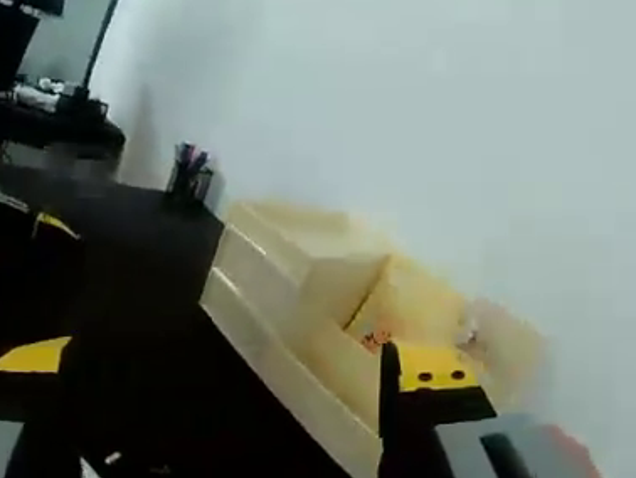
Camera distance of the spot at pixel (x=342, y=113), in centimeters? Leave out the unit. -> 55.7
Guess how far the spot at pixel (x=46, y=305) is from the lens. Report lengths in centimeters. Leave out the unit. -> 27.8
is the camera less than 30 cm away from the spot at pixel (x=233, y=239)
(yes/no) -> No
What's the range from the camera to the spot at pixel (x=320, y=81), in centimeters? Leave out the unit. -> 58.9
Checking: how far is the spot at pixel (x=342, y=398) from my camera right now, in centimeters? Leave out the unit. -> 35.2
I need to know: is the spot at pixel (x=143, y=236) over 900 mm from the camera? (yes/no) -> No
